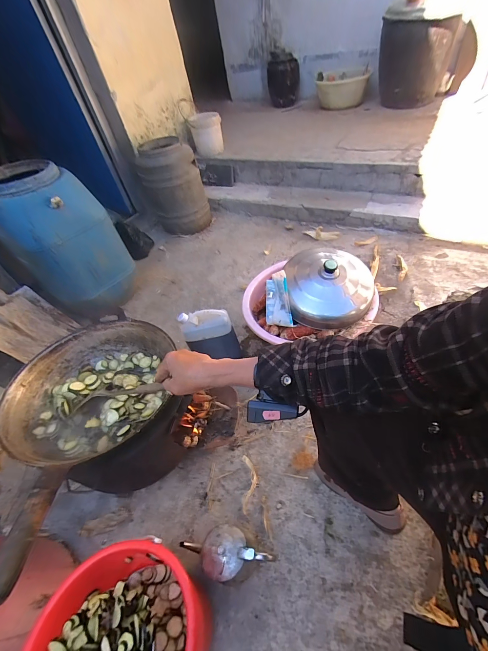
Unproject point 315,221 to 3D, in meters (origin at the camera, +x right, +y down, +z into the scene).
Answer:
(0.428, -0.586, 1.612)

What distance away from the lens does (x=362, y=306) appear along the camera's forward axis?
0.833m

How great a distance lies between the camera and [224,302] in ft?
4.108

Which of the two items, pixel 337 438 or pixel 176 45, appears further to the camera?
pixel 176 45

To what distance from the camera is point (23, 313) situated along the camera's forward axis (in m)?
1.157

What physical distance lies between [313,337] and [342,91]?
2156 mm

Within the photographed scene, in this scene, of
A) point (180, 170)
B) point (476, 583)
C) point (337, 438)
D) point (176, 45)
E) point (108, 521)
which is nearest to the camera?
point (476, 583)

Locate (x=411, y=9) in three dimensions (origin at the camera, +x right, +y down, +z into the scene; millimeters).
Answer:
(1015, -1869, 1706)

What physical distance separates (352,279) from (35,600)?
3.486 ft

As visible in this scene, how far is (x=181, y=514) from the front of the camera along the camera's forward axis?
70.4 centimetres

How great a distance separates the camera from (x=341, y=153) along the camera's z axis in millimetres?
1664

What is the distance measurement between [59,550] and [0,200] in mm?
1026

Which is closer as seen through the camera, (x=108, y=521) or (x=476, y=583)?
(x=476, y=583)

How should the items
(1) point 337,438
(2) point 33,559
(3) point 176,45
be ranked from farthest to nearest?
(3) point 176,45 → (2) point 33,559 → (1) point 337,438

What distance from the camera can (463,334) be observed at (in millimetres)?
207

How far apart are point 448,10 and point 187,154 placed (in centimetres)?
173.0

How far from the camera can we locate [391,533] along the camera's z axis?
55.4 cm

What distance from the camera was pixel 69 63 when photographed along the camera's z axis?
1441 millimetres

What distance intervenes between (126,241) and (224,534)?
149.8cm

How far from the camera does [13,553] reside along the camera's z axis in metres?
0.346

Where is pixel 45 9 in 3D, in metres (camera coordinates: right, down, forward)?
(-0.764, -1.245, 1.312)

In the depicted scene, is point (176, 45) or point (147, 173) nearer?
point (147, 173)

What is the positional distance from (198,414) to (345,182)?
149.8 centimetres
